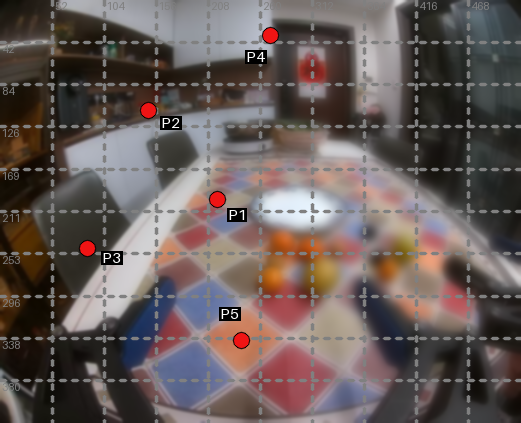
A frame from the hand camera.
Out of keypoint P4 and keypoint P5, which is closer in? keypoint P5
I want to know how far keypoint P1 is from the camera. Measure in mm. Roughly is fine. 551 mm
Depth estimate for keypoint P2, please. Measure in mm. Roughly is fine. 1557 mm
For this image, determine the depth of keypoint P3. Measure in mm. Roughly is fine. 583 mm
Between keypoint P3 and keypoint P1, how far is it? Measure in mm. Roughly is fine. 538 mm
